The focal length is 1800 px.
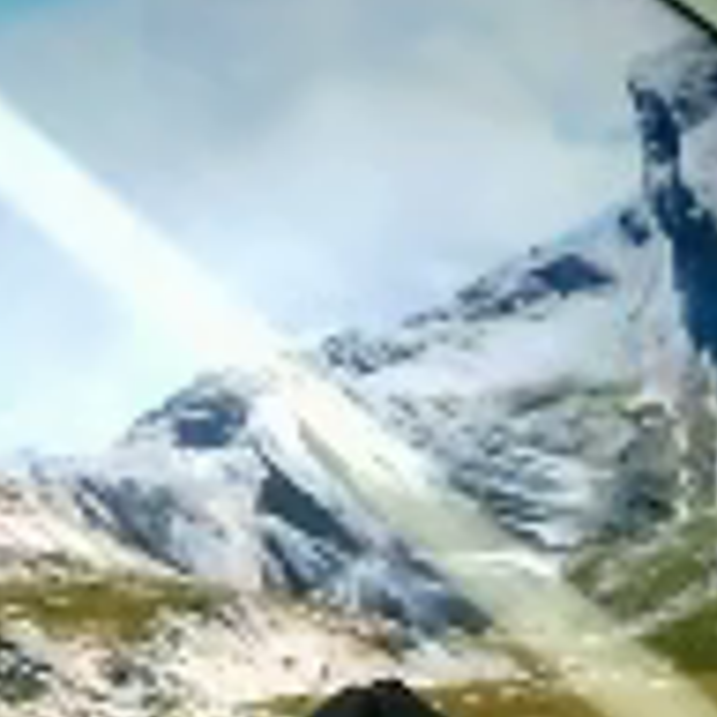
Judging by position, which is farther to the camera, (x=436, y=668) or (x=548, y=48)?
(x=548, y=48)

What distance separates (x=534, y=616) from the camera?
764 millimetres

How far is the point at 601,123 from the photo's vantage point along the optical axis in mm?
1004

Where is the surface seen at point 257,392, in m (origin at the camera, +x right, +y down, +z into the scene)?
(-0.046, 0.015, 0.811)

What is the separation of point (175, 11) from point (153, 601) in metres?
0.39

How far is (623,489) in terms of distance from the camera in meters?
0.83

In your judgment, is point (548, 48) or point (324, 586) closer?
point (324, 586)

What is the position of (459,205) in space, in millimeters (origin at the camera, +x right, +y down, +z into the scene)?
(52, -79, 929)

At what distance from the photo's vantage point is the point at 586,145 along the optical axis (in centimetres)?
98.8

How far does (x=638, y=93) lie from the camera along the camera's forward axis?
3.387ft

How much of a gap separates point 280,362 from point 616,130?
0.925 ft

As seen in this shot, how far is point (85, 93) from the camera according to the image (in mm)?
917

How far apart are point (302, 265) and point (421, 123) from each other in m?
0.14

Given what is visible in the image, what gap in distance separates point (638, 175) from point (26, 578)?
0.43m

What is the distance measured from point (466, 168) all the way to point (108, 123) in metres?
0.19

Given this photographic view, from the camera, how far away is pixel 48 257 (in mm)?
834

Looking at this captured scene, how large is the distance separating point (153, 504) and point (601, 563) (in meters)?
0.20

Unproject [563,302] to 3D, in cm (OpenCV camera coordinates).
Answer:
(10.2, -2.8, 90.0)

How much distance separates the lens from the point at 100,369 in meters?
0.80

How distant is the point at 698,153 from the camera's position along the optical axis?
100.8 cm
